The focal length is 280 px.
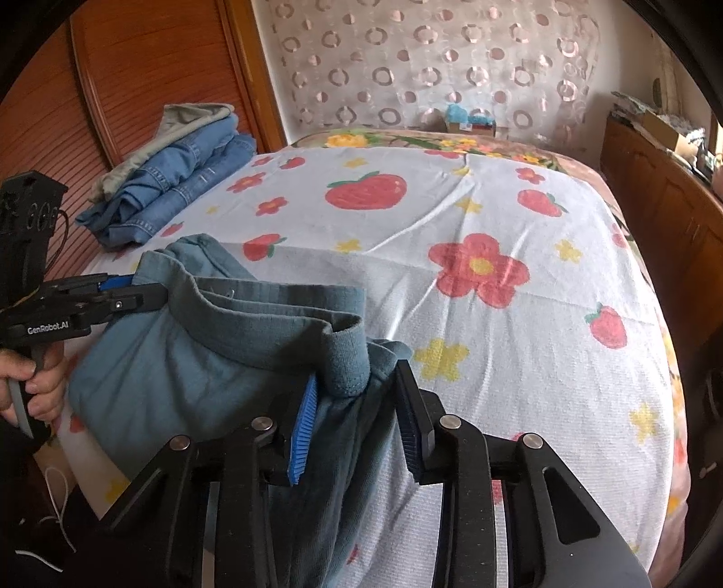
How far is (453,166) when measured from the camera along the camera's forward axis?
0.27 metres

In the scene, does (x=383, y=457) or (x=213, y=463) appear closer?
(x=213, y=463)

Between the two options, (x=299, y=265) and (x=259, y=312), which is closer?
(x=259, y=312)

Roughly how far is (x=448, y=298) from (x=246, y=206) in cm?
23.2

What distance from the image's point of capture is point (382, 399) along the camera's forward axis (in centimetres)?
10.7

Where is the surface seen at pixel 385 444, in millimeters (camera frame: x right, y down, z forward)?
(13, 59, 103)

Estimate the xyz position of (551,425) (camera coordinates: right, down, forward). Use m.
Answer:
(0.091, 0.058, 0.095)

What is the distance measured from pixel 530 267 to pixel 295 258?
0.17m

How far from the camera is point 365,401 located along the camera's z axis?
0.10 meters

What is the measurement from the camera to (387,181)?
0.26m

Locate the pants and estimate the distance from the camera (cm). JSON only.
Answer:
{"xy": [190, 362], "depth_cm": 12.9}

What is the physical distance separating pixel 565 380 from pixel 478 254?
101 mm

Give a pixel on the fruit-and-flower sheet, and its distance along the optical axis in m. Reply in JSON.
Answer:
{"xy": [452, 217], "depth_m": 0.206}

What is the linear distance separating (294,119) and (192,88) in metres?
1.39

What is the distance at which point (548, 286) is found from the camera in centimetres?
14.7

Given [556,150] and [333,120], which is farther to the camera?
[333,120]

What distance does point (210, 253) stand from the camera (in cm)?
19.7

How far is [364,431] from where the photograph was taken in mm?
102

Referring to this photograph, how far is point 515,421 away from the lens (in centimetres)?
10.2
